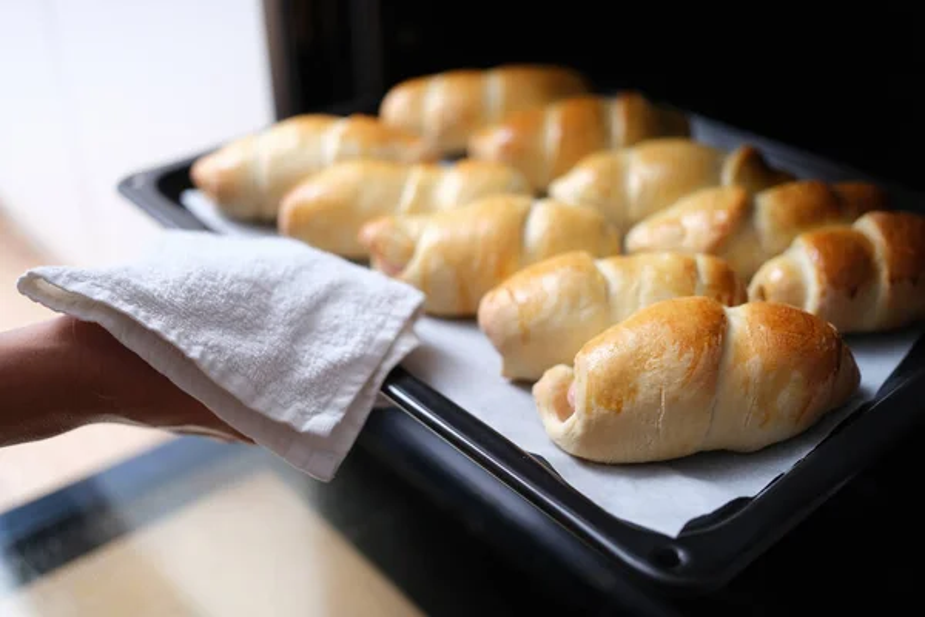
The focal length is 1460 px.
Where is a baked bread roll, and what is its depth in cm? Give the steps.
Location: (697, 381)
Endpoints: (537, 406), (851, 357)
Size in pixels = √((851 − 537)² + (406 − 357)²) = 318 px
Physical size ≈ 12.0 cm
Distance = focal length × physical size ÷ size in pixels = 1460 × 12.0 ÷ 318 = 55.1 cm
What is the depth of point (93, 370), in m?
0.556
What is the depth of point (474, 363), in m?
0.618
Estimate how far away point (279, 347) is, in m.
0.569
